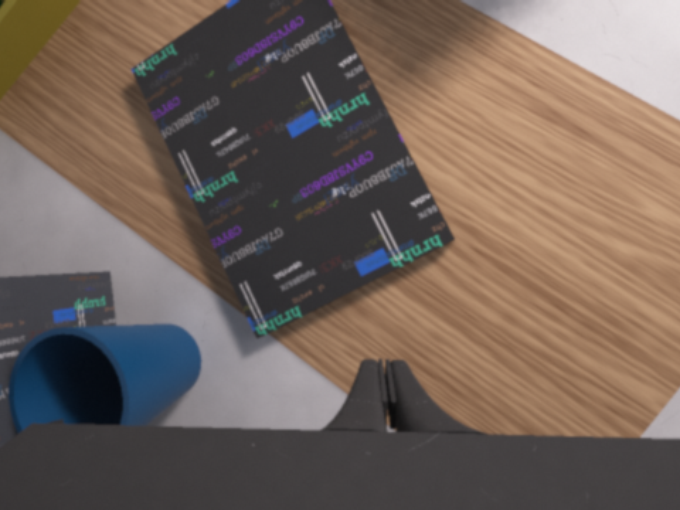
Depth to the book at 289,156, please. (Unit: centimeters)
25.8

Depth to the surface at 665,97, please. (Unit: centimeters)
22.1

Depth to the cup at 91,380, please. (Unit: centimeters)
25.9

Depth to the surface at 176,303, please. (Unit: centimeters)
28.6

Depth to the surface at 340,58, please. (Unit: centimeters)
25.1

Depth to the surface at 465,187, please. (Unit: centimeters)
24.4

